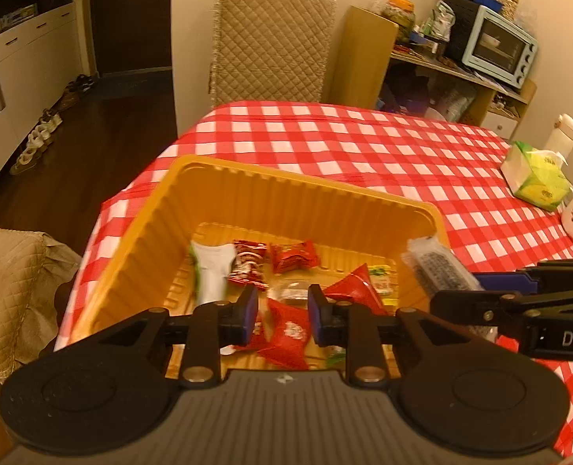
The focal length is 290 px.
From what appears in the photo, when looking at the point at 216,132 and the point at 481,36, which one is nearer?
the point at 216,132

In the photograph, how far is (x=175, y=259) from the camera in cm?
25.6

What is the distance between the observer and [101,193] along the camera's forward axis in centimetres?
127.5

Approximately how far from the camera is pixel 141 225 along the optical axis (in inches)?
8.29

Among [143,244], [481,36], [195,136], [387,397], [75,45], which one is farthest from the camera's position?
[75,45]

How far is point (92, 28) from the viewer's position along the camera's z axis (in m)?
1.804

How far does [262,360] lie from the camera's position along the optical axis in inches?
8.60

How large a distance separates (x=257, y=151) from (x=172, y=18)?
971mm

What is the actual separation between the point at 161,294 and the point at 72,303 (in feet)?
0.331

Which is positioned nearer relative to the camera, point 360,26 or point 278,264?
point 278,264

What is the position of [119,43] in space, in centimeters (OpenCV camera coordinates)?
(-159.5, -177.3, 201.9)

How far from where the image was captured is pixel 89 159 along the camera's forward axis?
1.431 m

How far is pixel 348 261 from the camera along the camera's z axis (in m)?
0.296

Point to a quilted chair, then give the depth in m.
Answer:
[268, 45], 0.877 m

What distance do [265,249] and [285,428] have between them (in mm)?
232

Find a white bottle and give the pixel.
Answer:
[563, 135]

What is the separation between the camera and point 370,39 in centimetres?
85.2

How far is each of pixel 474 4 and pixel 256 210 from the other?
4.083 feet

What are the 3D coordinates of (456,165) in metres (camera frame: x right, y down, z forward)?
(0.311, -0.119, 0.462)

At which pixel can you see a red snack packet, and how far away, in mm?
(289, 333), 210 mm

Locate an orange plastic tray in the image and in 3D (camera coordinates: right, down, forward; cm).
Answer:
[292, 190], at (0.5, -4.0, 27.5)

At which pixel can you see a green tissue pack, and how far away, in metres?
[535, 178], 0.388 metres
